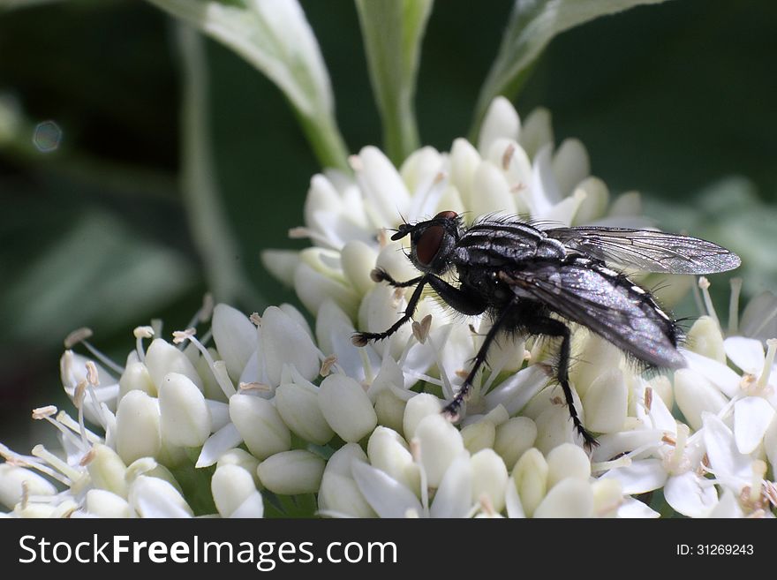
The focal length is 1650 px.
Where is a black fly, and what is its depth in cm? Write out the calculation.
Position in the image: (552, 285)
Endpoints: (372, 272), (735, 267)
Size in the image = sqrt((735 - 372)^2 + (272 - 267)^2) = 363 px
Actual size: about 1.3 cm
Distance = focal length * actual size / size in the image = 1650 * 1.3 / 363 = 5.9 cm
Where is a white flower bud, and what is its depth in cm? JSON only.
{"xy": [287, 346], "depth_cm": 5.9}
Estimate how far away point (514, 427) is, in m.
0.056
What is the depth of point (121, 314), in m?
0.083
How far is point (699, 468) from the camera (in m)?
0.056
